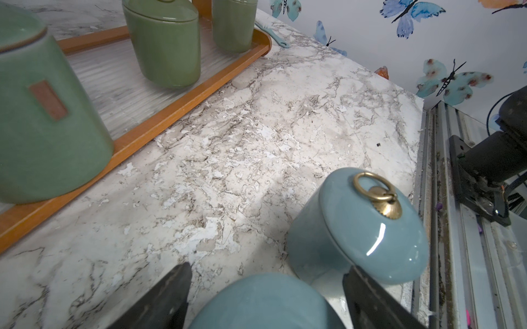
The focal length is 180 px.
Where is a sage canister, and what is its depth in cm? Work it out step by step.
Pixel: (233, 13)
Edges: (212, 26), (253, 26)
Size in the image = 253 − 212 = 41 px
Real size ≈ 7.2 cm
Distance from the camera = focal length × real size ÷ size in the image = 180 × 7.2 ÷ 41 = 31.6 cm
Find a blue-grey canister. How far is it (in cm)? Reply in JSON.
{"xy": [357, 224], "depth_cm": 10.3}
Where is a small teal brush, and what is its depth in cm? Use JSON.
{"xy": [280, 41], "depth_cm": 49.5}
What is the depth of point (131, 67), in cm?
26.5
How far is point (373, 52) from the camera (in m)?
0.575
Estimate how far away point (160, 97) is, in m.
0.245
